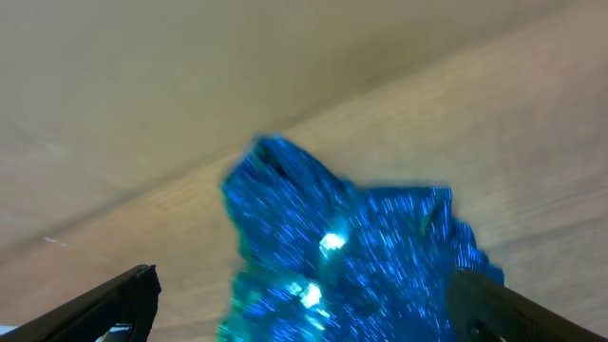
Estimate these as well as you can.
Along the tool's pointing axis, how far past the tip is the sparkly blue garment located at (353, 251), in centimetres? 7.1
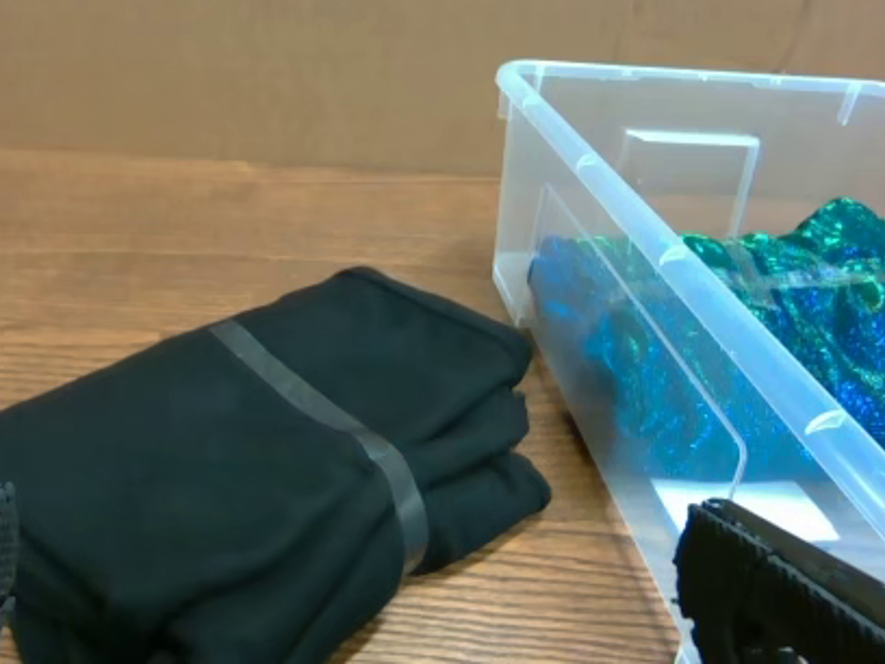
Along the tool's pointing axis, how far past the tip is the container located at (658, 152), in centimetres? 37.0
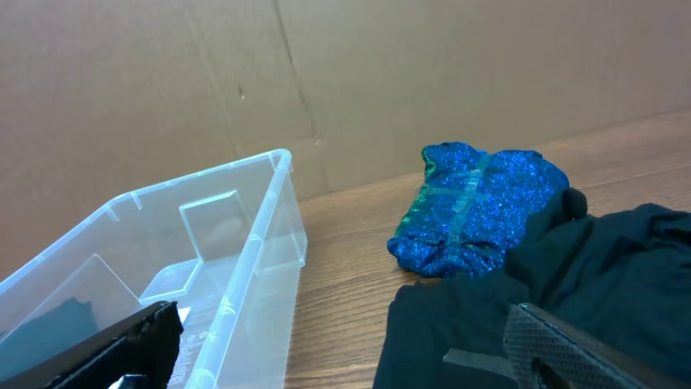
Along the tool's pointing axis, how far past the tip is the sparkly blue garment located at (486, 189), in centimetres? 30.0
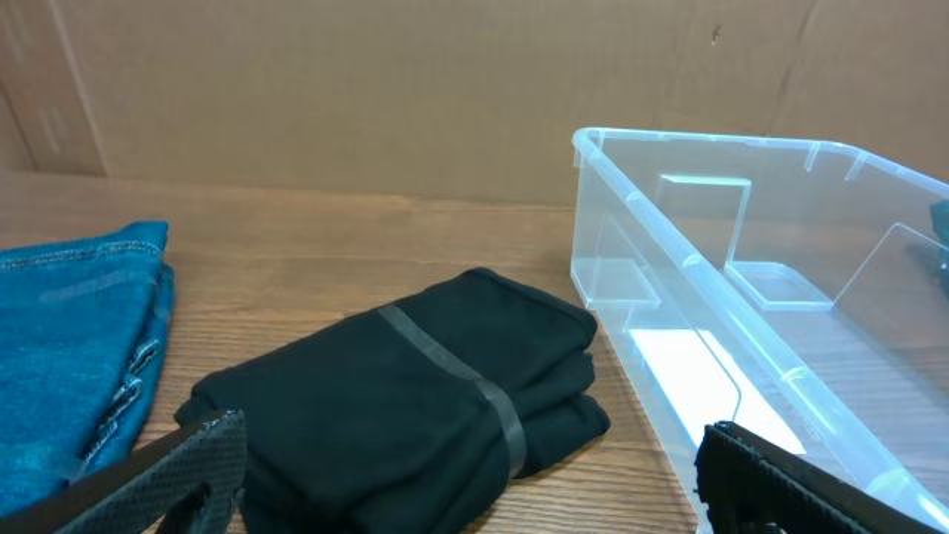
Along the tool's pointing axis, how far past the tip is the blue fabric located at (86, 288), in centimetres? 21.6
